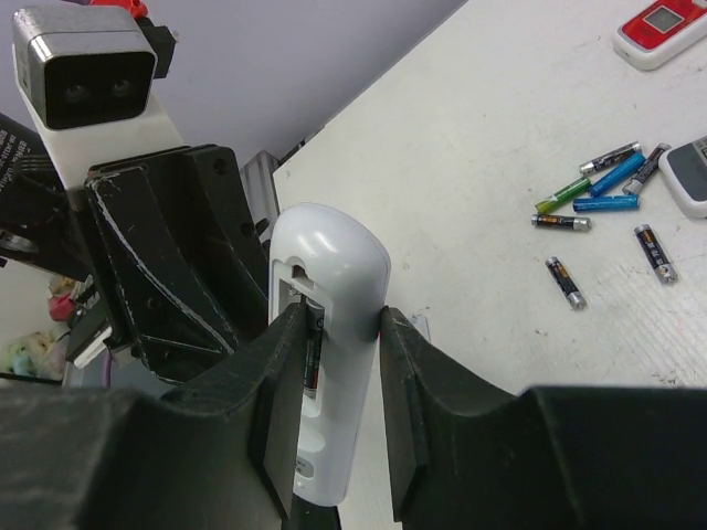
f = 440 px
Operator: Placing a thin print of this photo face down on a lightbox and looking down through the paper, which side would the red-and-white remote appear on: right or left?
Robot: left
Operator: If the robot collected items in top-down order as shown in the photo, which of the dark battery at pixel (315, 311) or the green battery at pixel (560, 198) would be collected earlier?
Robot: the green battery
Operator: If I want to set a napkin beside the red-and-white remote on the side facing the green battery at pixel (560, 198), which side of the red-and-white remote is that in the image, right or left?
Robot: left
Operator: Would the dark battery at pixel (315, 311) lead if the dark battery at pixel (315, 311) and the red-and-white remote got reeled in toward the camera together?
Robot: yes
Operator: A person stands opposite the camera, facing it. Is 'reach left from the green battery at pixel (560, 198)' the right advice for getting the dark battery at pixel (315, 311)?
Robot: no
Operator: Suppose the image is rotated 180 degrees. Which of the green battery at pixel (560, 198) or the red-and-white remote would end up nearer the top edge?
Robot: the green battery
